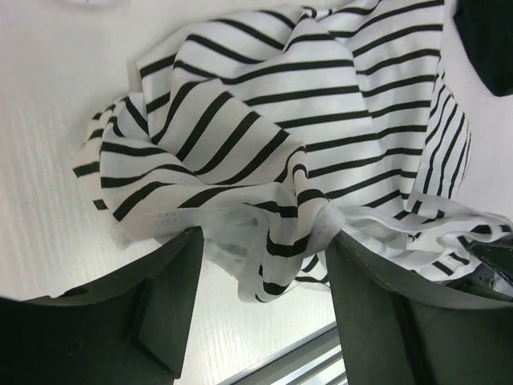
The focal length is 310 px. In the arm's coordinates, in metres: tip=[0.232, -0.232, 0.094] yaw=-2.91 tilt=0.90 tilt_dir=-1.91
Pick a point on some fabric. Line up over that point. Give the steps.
Fabric: at (230, 123)
Where the gripper would land: (262, 233)
Error right in the picture ≈ 0.008 m (as if seen from straight overhead; perspective puts the point's pixel left of the landing spot)
Error up in the picture ≈ 0.054 m
Picture right, in the arm's axes = (cos(yaw), sin(yaw)) = (cos(-2.91), sin(-2.91)) = (-0.973, -0.230)
Picture up, in the arm's axes = (-sin(yaw), cos(yaw)) = (0.230, -0.973)
Move = error right × picture right + error up × picture up = 0.008 × (-0.973, -0.230) + 0.054 × (0.230, -0.973) = (0.005, -0.054) m
Goal = tip + move = (0.232, -0.232) + (0.005, -0.054) = (0.237, -0.286) m
Distance to move = √(0.005² + (-0.054)²) = 0.054 m
Lined up before moving (within 0.02 m)? 0.054 ≥ 0.02, so no
